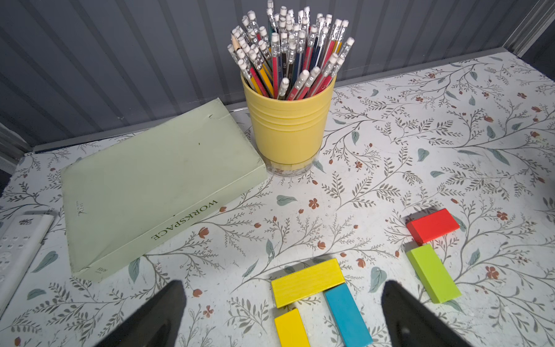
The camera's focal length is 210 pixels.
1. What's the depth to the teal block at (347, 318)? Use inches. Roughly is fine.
9
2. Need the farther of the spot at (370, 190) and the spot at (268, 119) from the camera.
spot at (370, 190)
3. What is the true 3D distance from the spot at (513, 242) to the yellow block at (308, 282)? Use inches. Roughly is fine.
12
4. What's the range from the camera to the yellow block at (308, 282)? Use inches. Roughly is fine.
10
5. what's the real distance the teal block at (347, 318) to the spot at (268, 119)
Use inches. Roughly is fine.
9
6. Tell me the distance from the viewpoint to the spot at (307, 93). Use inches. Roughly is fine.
9
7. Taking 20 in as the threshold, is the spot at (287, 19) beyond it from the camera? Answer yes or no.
no
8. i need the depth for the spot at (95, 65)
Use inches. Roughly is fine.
14
